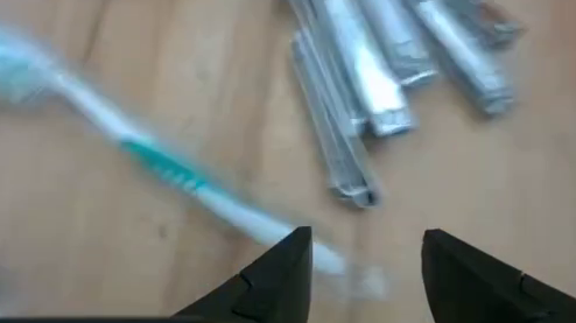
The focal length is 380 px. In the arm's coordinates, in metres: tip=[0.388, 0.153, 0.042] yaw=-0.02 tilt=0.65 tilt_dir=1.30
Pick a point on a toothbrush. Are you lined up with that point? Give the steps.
Toothbrush: pixel (4, 65)
Where the gripper would land if it went straight down: (336, 251)
Error right in the image ≈ -0.124 m
Error up in the image ≈ 0.063 m
Image right, in the arm's axes = (cos(yaw), sin(yaw)) = (cos(-0.02), sin(-0.02)) = (1.000, -0.020)
Image up, in the arm's axes = (-sin(yaw), cos(yaw)) = (0.020, 1.000)
Move = error right × image right + error up × image up = -0.124 × (1.000, -0.020) + 0.063 × (0.020, 1.000) = (-0.123, 0.065) m
Target = tip + move = (0.388, 0.153) + (-0.123, 0.065) = (0.265, 0.218) m
Length of the move = √((-0.123)² + 0.065²) = 0.139 m
Lined up (within 0.02 m)? 0.139 ≥ 0.02, so no
